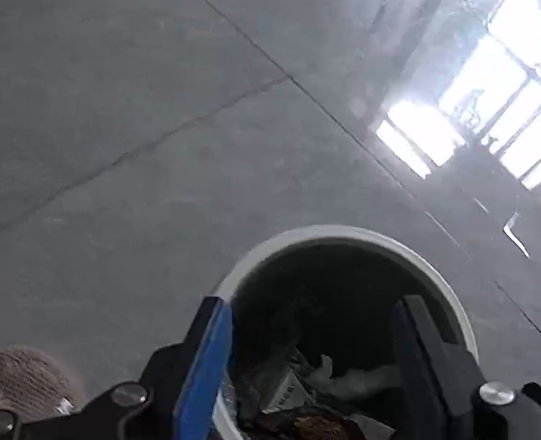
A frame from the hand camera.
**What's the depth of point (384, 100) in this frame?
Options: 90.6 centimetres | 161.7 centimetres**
90.6 centimetres

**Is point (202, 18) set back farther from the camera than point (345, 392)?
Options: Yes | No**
Yes

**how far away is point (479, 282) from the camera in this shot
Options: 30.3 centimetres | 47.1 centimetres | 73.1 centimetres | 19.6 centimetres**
73.1 centimetres

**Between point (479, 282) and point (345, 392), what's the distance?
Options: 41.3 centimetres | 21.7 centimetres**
41.3 centimetres

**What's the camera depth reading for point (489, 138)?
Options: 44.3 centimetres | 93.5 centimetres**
93.5 centimetres

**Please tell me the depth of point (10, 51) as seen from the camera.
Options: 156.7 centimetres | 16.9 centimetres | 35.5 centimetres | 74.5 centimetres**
74.5 centimetres

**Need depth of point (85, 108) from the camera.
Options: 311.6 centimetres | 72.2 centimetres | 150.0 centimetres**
72.2 centimetres

